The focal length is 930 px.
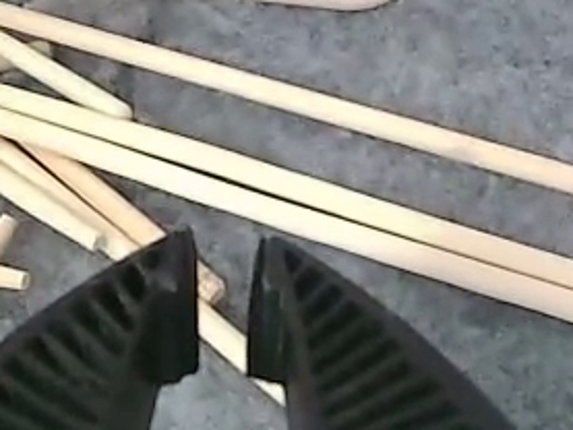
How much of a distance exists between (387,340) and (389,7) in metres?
0.117

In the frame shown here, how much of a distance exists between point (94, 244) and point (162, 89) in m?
0.041

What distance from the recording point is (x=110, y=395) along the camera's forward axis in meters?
0.100

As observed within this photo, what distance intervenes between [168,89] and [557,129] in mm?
85

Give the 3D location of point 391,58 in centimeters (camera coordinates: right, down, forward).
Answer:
(2.3, -3.4, 20.4)

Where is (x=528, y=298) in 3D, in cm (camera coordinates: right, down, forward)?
(4.4, 1.5, 17.6)

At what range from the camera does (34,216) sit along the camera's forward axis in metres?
0.204

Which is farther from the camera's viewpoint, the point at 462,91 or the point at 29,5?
the point at 29,5

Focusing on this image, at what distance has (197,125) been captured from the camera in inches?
8.10

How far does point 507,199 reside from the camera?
188 millimetres

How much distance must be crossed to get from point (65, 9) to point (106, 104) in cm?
3.2

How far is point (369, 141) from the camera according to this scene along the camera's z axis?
0.197 meters

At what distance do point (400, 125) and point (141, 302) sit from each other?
0.309ft

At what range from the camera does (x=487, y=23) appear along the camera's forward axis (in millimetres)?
203

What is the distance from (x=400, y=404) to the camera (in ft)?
0.328

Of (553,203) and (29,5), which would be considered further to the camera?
(29,5)

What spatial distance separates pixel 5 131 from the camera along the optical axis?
206mm

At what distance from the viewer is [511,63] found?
0.198m

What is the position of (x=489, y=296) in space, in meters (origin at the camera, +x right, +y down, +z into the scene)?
(0.039, 0.015, 0.181)

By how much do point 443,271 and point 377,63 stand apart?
0.051m

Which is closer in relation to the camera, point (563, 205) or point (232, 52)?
point (563, 205)
